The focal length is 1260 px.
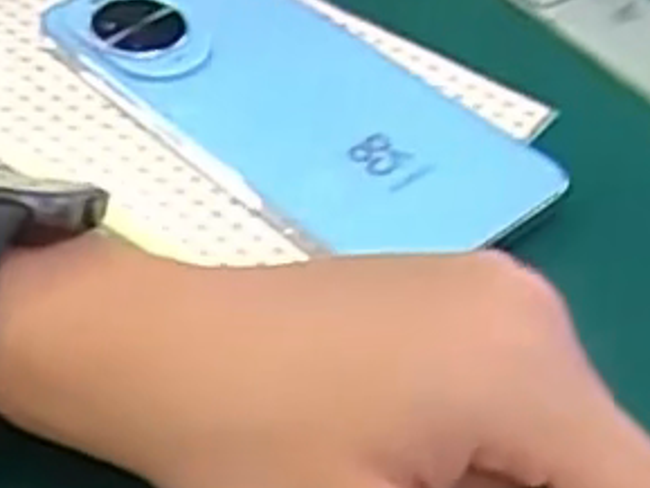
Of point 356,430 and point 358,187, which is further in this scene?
point 358,187

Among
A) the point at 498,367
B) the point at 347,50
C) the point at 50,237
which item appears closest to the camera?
the point at 498,367

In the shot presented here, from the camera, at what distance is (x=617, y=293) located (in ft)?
1.136

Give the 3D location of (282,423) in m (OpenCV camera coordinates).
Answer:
(-0.008, 0.035, 0.241)

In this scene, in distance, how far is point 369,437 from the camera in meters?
0.239

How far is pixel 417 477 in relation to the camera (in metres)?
0.241

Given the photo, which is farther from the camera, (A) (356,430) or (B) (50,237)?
(B) (50,237)

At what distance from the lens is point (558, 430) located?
0.237 metres

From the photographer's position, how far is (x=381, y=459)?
23.8 centimetres

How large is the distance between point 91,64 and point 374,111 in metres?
0.088

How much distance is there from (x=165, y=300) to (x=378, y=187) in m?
0.109

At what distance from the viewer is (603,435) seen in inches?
9.54

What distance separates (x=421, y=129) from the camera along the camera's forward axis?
36.6 centimetres

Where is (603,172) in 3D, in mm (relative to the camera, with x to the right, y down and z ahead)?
(84, -22, 387)

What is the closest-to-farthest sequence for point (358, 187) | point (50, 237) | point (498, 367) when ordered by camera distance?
point (498, 367)
point (50, 237)
point (358, 187)

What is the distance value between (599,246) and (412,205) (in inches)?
2.14

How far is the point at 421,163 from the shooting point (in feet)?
1.177

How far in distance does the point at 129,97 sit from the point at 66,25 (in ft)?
0.120

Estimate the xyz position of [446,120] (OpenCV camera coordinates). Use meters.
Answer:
(0.035, -0.036, 0.373)

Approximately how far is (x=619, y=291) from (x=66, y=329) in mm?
163

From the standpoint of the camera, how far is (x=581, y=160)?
0.389 metres

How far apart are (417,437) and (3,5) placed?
0.241 meters

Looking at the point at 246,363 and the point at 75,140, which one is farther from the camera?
the point at 75,140
